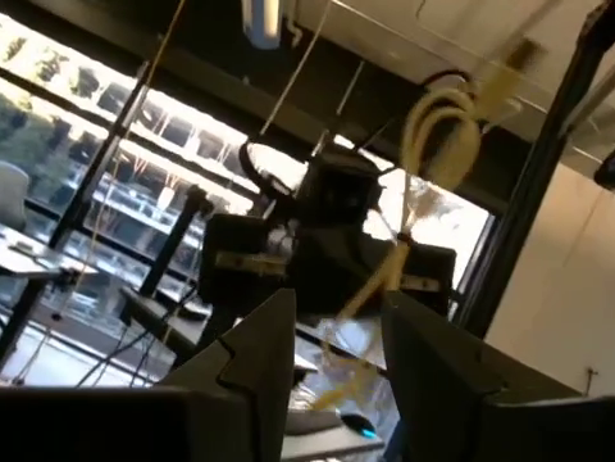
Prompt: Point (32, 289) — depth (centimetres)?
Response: The depth is 200.2 centimetres.

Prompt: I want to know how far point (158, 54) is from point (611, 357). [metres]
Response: Around 4.015 metres.

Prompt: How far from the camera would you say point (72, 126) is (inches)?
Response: That's 130.4 inches.

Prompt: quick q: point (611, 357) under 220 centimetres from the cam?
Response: no

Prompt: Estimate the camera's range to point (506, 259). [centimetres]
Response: Point (506, 259) sits about 65.7 centimetres away.

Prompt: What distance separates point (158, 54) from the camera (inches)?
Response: 125.2 inches from the camera.

